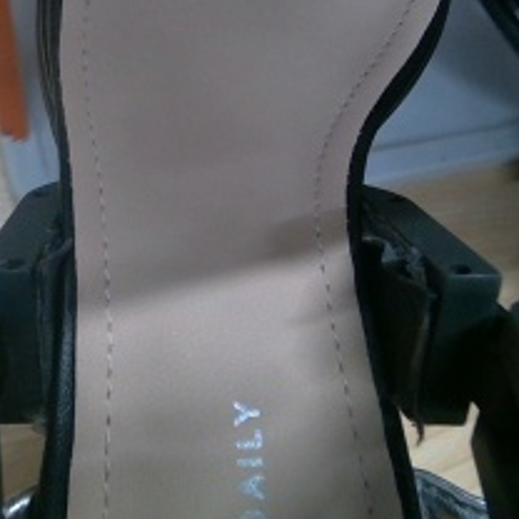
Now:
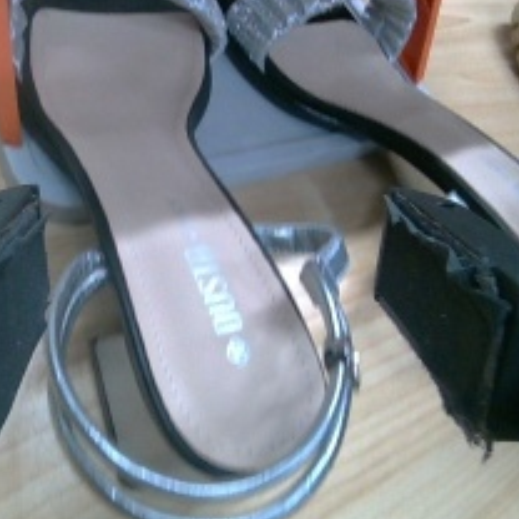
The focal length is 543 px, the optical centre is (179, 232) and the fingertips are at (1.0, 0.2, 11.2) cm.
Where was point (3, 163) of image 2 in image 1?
[2, 158]
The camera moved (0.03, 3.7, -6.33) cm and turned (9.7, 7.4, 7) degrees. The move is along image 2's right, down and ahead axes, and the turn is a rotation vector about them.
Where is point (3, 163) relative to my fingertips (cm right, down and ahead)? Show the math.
Same point in image 1: (2, 158)
Lens distortion: small
Corrected for the turn = (2, 158) rotated by (-9.7, -7.4, -7) degrees = (-81, 276)
Shift in y = 276 - 163 = 113 px
Pixels from centre = 276 - 232 = 44 px
Depth = (focal length * move down - pixels from centre * move ahead) / shift = (543 * 3.7 - 44 * (-6.33)) / 113 = (2009.1 - (-278.52)) / 113 = 2287.62 / 113 = 20.2 cm
Right of the camera = (x - centre x) * depth / focal length = (3 - 179) * 20.2 / 543 = -6.5 cm
Down from the camera = (y - centre y) * depth / focal length = (163 - 232) * 20.2 / 543 = -2.6 cm
From the fingertips = (right, down, depth) - fingertips = (-6.5, -2.6, 20.2) - (1.0, 0.2, 11.2) = (-7.5, -2.8, 9.0) cm
Between the fingers? no
